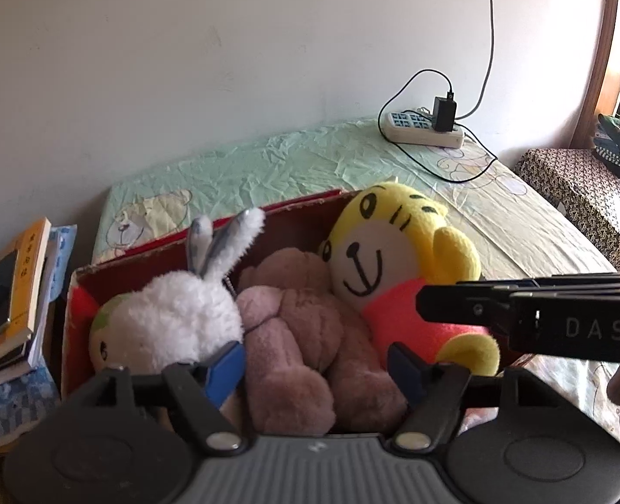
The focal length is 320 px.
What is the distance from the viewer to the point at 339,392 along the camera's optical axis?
16.4 cm

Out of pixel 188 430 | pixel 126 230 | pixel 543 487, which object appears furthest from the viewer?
pixel 126 230

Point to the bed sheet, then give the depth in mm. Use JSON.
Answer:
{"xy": [288, 163], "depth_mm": 558}

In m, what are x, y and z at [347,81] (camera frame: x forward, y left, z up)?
(0.615, -0.076, 0.364)

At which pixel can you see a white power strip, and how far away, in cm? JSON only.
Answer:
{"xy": [423, 130], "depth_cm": 58.5}

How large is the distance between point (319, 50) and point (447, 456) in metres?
0.66

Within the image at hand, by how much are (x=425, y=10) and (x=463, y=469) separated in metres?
0.80

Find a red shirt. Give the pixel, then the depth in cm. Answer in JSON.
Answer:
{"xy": [405, 316], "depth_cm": 18.7}

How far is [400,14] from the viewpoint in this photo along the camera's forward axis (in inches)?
20.97

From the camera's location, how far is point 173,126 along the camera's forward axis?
1.789 ft

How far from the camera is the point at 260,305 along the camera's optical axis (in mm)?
180

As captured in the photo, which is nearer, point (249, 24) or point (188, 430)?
point (188, 430)

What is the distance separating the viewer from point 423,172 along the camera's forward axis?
530mm

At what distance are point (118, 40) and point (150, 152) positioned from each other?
0.24 m

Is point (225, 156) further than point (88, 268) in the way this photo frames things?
Yes

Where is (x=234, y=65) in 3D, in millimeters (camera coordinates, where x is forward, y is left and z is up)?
(512, 141, 345)

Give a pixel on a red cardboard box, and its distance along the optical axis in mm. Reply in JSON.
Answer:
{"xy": [301, 203], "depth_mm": 258}

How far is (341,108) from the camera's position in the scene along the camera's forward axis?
656 mm

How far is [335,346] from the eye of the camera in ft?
0.60

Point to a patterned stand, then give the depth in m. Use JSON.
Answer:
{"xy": [587, 197], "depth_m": 0.712}

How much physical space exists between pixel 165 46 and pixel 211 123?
187mm

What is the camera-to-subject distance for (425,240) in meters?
0.19

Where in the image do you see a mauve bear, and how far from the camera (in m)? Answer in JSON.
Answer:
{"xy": [301, 327], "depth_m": 0.181}
